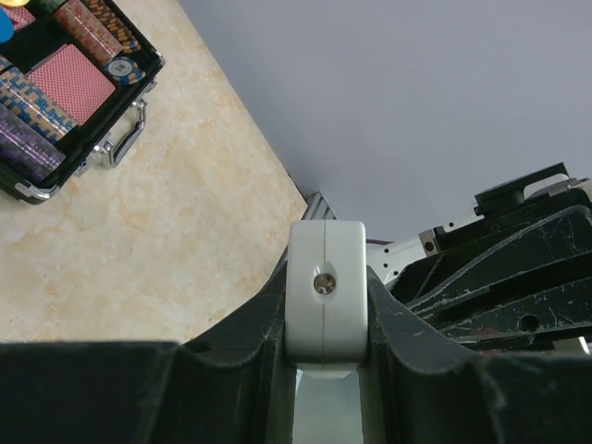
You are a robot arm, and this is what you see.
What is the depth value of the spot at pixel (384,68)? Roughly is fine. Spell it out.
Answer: seventy-five centimetres
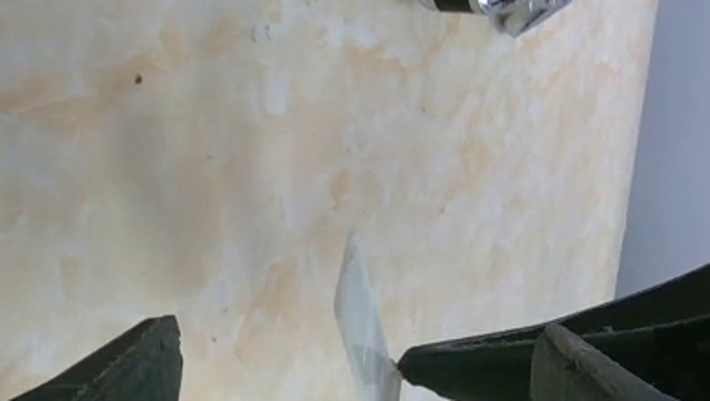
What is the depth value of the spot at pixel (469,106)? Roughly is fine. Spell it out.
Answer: forty centimetres
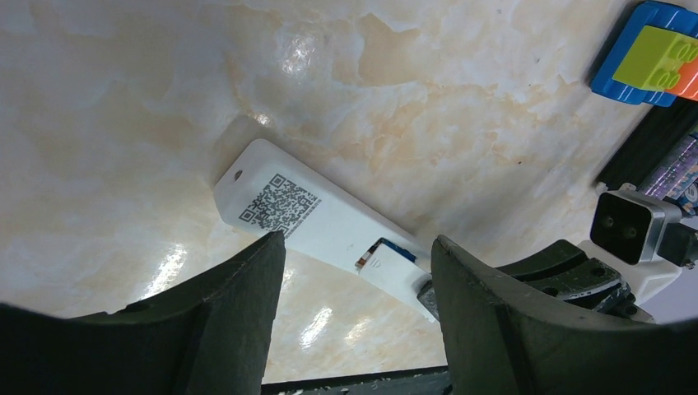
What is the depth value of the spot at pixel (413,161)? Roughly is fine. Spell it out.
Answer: twenty-one centimetres
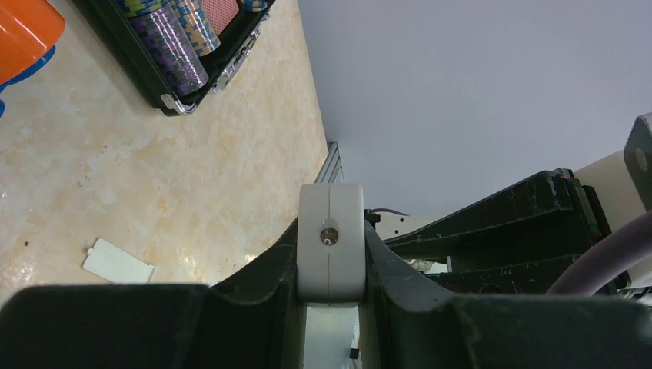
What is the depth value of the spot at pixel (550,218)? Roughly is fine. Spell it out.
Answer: sixteen centimetres
